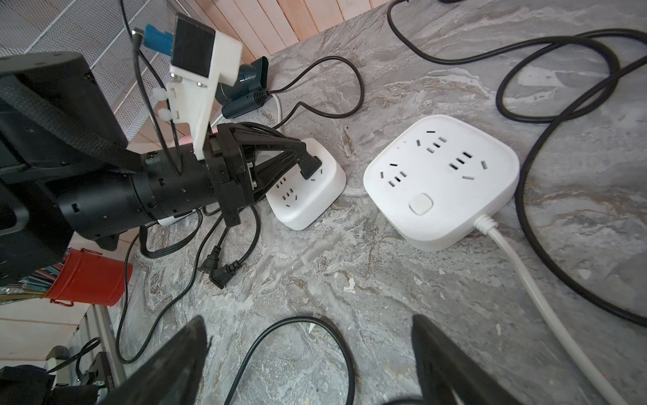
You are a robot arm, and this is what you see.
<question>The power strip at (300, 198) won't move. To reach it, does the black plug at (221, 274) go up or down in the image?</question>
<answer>Up.</answer>
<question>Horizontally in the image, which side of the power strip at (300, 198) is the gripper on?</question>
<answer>Right.</answer>
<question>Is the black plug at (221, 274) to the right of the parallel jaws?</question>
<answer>Nope.</answer>
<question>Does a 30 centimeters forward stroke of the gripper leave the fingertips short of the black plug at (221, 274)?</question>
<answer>Nope.</answer>
